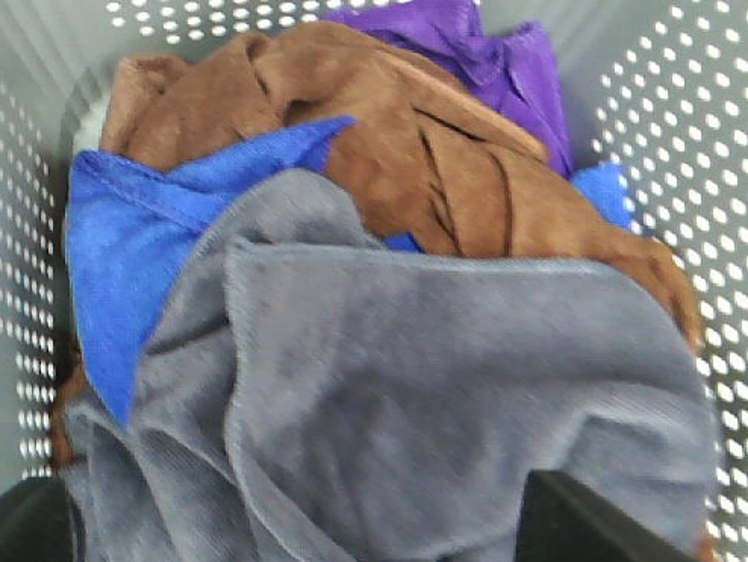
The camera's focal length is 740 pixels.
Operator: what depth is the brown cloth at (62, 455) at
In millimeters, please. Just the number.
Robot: 288
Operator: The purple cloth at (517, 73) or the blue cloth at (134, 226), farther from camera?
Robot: purple cloth
